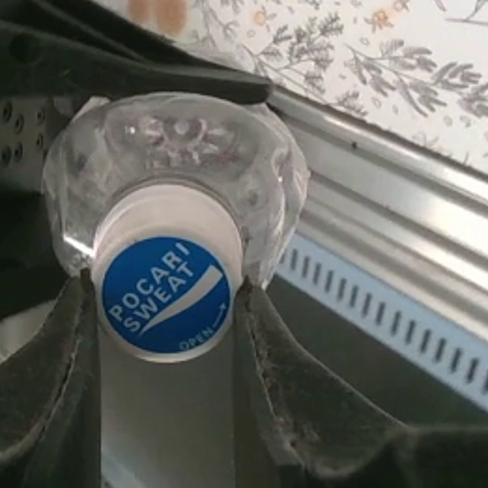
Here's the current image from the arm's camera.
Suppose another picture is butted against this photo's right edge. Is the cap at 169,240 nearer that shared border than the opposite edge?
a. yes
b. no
b.
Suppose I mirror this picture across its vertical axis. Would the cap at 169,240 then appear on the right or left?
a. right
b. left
a.
